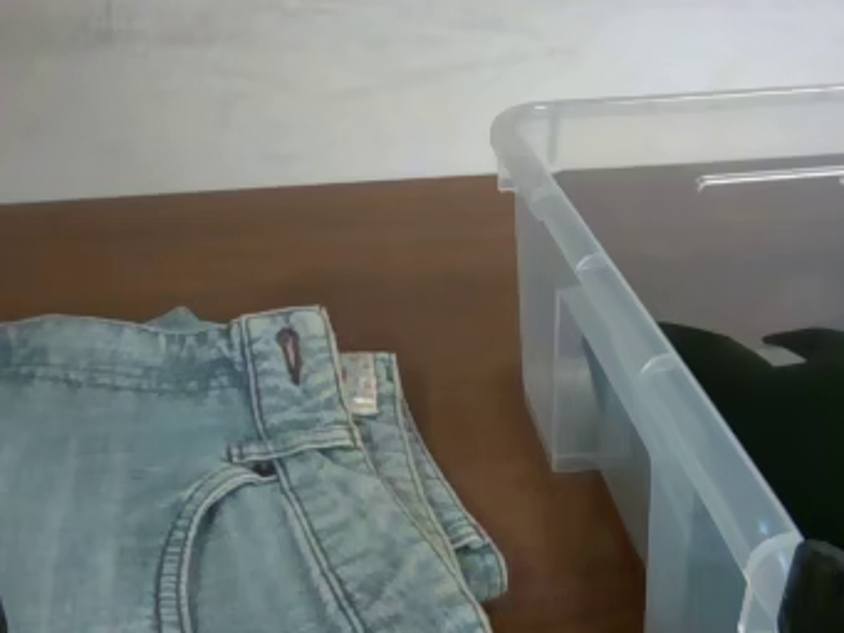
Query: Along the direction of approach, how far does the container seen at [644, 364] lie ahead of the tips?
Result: 0.096 meters
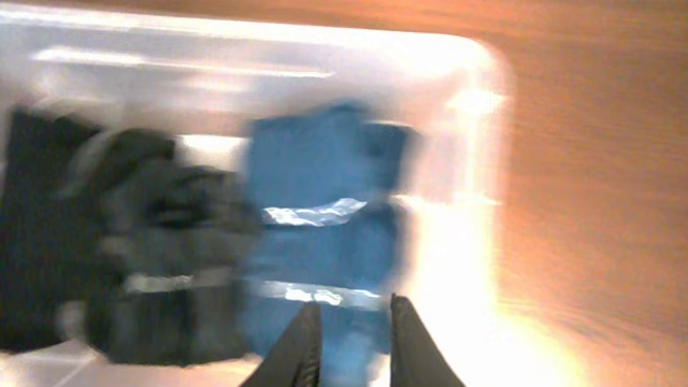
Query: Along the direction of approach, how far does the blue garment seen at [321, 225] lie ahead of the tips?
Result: 0.145 meters
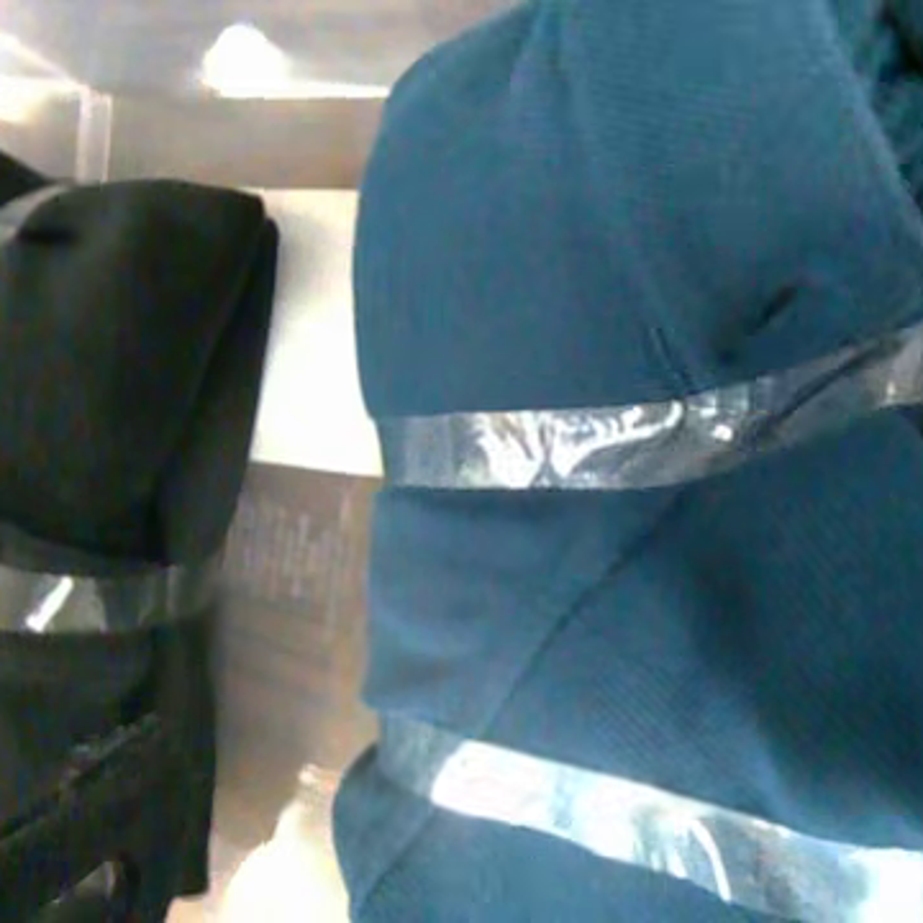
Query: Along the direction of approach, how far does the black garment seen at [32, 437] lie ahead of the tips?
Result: 0.088 meters
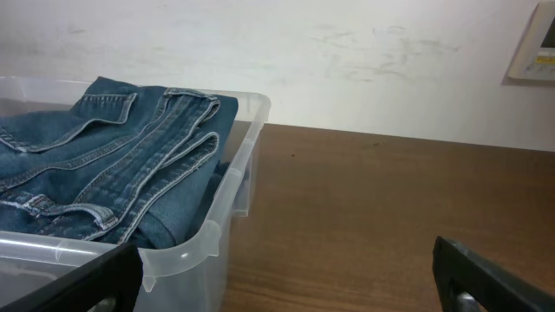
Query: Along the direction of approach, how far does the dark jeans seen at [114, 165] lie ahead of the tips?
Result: 0.138 meters
